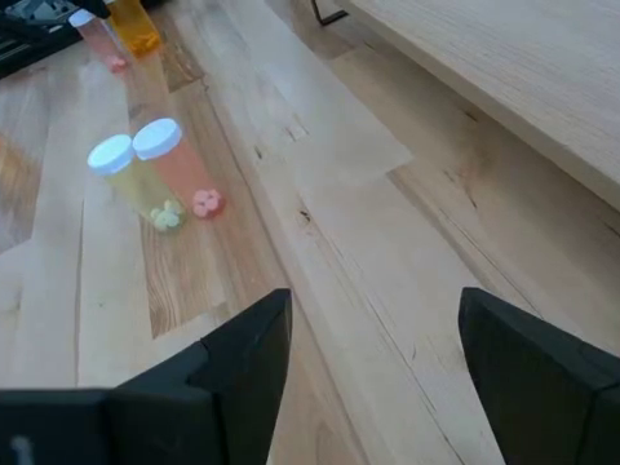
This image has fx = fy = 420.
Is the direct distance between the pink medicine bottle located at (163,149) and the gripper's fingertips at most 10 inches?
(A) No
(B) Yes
B
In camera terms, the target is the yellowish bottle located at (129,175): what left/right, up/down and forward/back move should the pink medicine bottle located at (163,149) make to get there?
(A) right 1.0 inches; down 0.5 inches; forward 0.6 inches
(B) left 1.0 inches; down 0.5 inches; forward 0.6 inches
B
